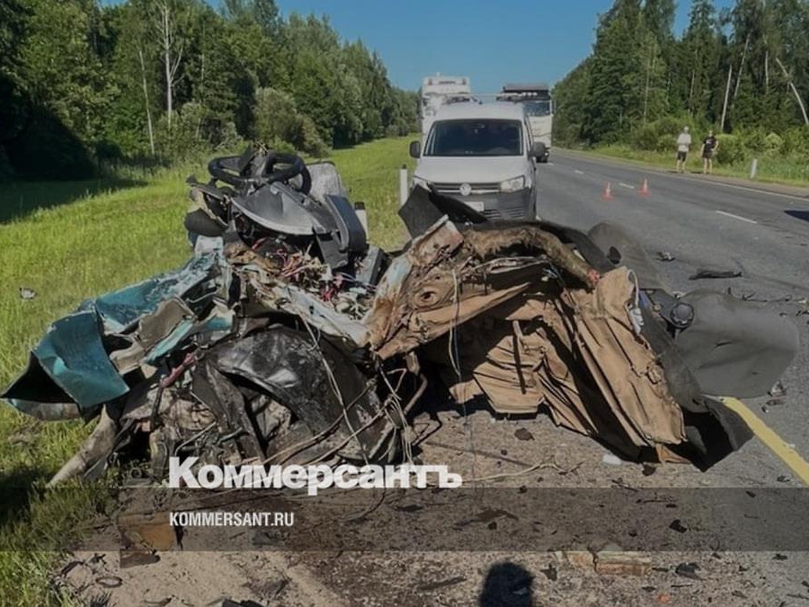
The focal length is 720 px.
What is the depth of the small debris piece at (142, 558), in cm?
333.8
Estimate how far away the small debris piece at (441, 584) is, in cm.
315.6
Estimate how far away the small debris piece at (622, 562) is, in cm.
321.9
